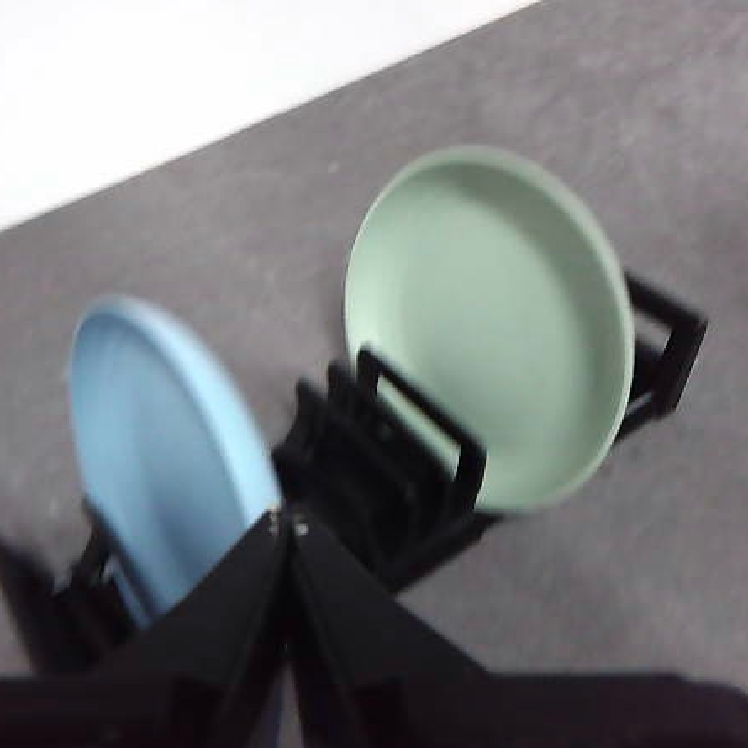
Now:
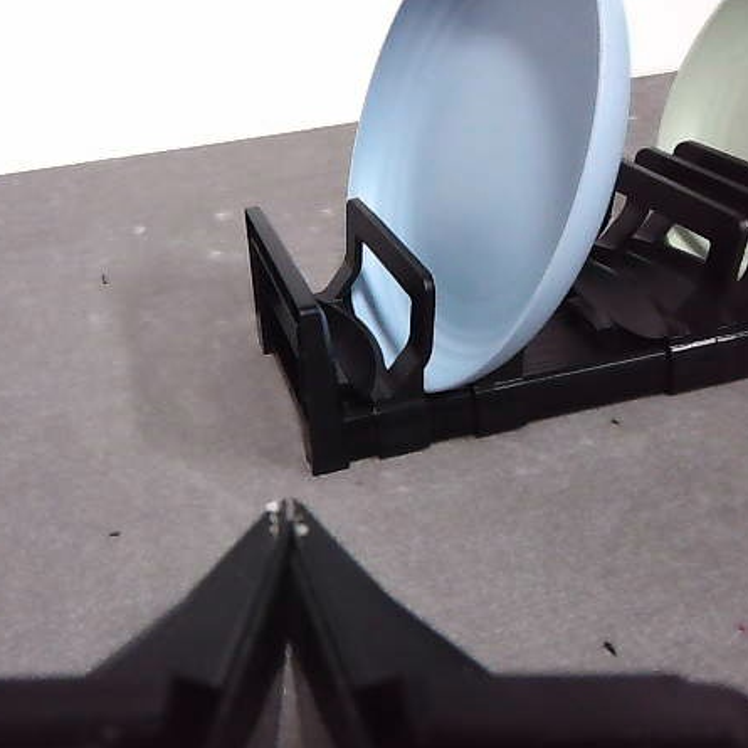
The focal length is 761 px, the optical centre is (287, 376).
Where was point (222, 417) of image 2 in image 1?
hidden
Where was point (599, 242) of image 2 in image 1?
[310, 433]
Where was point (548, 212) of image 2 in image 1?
hidden
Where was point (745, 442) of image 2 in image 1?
hidden
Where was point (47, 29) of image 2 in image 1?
out of view
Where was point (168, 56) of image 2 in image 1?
out of view
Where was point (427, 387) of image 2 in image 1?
hidden
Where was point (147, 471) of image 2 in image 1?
out of view
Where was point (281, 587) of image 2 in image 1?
on the gripper
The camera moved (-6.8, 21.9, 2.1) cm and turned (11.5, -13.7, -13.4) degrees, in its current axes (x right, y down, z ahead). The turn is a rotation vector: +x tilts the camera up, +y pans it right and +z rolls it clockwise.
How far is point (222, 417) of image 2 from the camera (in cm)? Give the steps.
Match in image 1: hidden, so can't triangulate
Estimated depth ≈ 36.4 cm
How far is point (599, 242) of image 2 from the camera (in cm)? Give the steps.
Match in image 1: (310, 433)
Lens distortion: small
Without the rotation = (310, 433) rotated by (-11.5, 13.7, 13.4) degrees = (466, 622)
Shift in y = 622 - 242 = 380 px
Pixels from centre = 622 - 376 = 246 px
Depth = (focal length * move down - pixels from centre * move ahead) / shift = (761 * 21.9 - 246 * 2.1) / 380 = (16665.9 - 516.6) / 380 = 16149.3 / 380 = 42.5 cm
